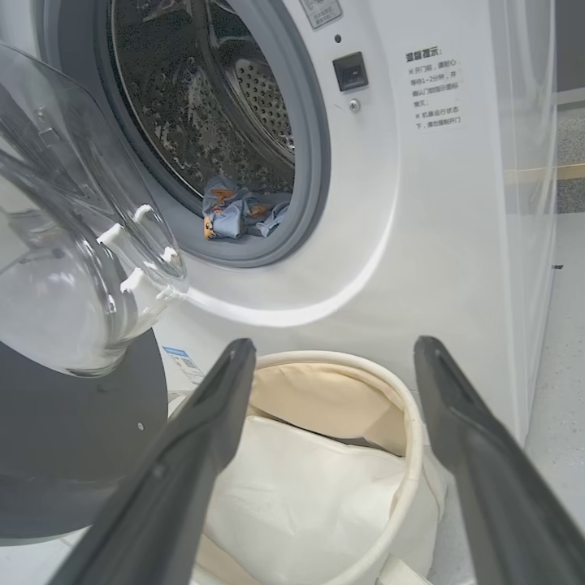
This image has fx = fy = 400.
For my lab report, what is the width of the small label at 432,67? (Unit: cm)
The span of the small label at 432,67 from edge to edge is 3.3 centimeters.
What's the camera depth reading for the washing machine at 364,106? (Unit: cm)
The camera is separated from the washing machine at 364,106 by 29.5 centimeters.
Report the longest visible dimension of the small label at 432,67. (Unit: cm)
Measured along its longest side, the small label at 432,67 is about 4.9 centimeters.
Distance between the small label at 432,67 and the washing machine at 364,106 please
(Unit: cm)
The distance from the small label at 432,67 to the washing machine at 364,106 is 6.5 centimeters.
Say the depth of the small label at 432,67. (Unit: cm)
From the lens, the small label at 432,67 is about 24.3 centimeters away.
